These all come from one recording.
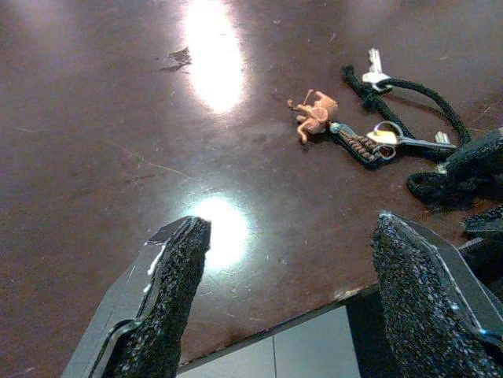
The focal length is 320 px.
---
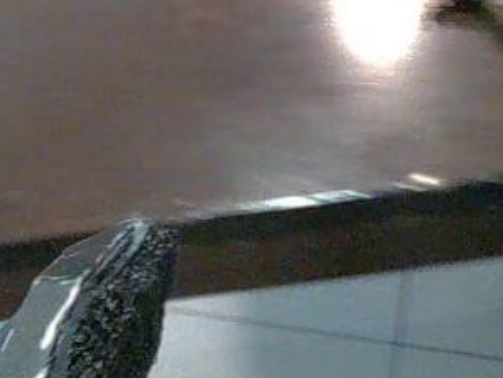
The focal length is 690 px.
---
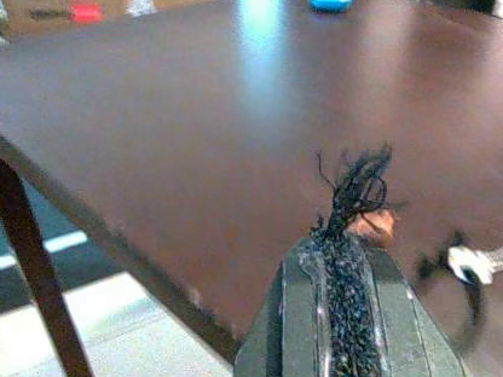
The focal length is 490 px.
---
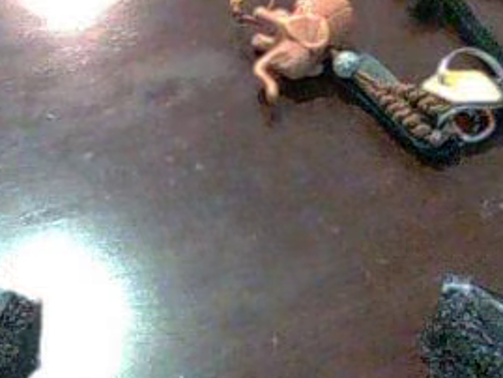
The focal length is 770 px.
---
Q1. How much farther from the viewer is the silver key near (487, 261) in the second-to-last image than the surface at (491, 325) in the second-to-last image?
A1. approx. 4.7 centimeters

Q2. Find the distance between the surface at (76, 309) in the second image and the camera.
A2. approx. 8.2 centimeters

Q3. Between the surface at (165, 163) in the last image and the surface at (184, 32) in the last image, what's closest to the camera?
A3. the surface at (165, 163) in the last image

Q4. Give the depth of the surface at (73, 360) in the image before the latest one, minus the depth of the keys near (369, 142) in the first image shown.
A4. 69.5 centimeters

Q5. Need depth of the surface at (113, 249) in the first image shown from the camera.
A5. approx. 16.9 centimeters

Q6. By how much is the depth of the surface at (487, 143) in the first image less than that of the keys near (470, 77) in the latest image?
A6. 4.0 centimeters

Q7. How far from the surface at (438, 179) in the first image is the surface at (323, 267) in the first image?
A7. approx. 8.4 centimeters

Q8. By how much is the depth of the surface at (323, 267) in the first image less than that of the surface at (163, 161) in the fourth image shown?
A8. 3.7 centimeters

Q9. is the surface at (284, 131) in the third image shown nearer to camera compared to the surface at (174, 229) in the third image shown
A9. no

